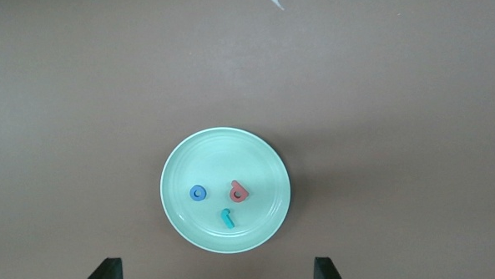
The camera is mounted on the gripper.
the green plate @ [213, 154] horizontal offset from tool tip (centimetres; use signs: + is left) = 3.1
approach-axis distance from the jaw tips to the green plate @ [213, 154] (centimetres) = 33.8
